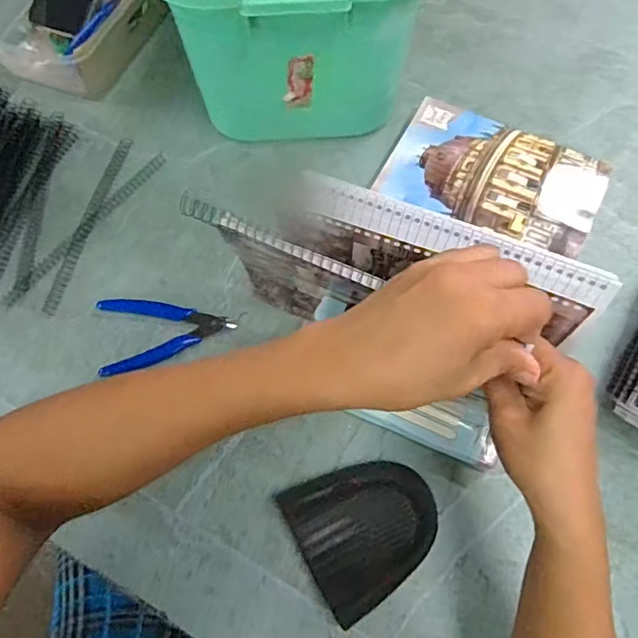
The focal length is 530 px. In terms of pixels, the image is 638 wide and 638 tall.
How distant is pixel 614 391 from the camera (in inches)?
18.02

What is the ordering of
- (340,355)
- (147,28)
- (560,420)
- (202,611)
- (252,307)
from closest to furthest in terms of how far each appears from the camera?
1. (340,355)
2. (560,420)
3. (202,611)
4. (252,307)
5. (147,28)

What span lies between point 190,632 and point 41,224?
40.1cm

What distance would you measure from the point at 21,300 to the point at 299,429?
29.6cm

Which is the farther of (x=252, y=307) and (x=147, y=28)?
(x=147, y=28)

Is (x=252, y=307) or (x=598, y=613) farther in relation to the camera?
(x=252, y=307)

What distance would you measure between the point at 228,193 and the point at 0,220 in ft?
0.75

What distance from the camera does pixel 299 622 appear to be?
0.41 meters

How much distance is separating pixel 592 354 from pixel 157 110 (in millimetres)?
512

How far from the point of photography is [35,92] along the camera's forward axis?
577mm

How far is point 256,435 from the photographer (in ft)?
1.49

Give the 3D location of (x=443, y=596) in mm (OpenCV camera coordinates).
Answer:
(94, 209, 410)

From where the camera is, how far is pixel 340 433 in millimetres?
451

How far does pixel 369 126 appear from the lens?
1.860ft

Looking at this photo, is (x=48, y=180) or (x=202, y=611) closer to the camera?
(x=202, y=611)

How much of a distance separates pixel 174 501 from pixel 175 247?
0.784 feet

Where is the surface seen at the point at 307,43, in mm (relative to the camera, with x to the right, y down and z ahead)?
(-10, -237, 448)

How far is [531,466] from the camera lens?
0.945ft

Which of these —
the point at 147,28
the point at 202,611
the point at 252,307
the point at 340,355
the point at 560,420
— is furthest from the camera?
the point at 147,28

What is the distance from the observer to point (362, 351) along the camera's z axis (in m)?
0.25

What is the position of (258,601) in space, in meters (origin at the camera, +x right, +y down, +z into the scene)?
(-0.046, 0.215, 0.413)

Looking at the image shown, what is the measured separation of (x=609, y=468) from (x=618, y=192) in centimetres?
28.0

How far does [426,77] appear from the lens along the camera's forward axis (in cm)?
60.5
